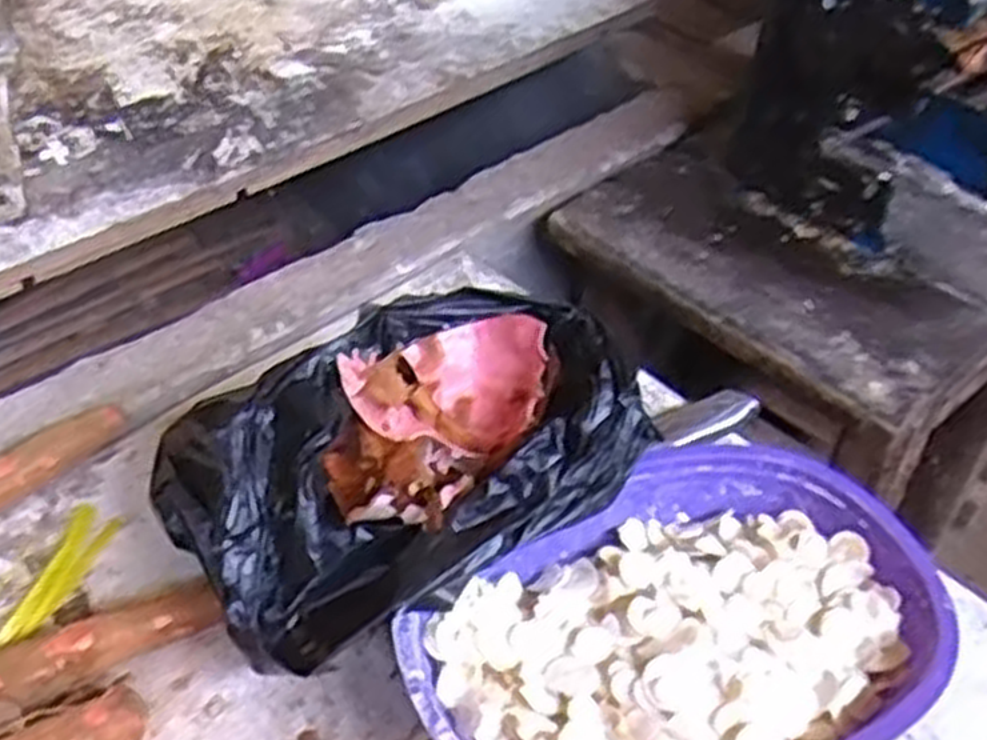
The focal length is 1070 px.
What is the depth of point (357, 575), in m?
0.608
